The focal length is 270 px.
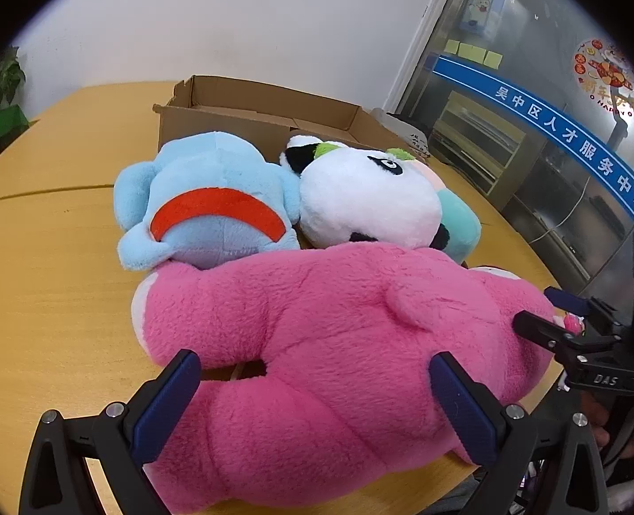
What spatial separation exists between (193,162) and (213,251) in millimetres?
76

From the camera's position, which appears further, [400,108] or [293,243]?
[400,108]

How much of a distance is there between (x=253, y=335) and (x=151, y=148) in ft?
1.536

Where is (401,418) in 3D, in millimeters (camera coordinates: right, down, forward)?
(38, 71, 102)

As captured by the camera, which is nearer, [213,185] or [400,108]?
[213,185]

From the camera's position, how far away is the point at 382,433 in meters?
0.104

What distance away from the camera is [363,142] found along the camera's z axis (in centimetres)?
65.1

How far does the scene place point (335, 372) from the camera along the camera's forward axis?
0.120 meters

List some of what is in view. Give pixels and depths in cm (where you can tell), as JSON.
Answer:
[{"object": "worktop", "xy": [46, 274]}, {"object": "pink plush", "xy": [334, 354], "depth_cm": 12.4}]

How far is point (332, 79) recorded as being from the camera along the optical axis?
981 millimetres

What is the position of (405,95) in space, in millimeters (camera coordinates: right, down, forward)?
(423, -782, 1099)

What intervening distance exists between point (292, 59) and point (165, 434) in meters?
1.164

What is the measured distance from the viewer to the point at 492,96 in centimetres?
75.1

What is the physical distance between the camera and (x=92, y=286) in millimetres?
206

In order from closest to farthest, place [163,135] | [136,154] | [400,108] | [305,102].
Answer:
[163,135]
[136,154]
[305,102]
[400,108]

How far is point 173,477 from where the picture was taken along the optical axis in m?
0.081

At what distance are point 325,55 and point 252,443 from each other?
120.2cm

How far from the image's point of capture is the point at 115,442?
1.81 inches
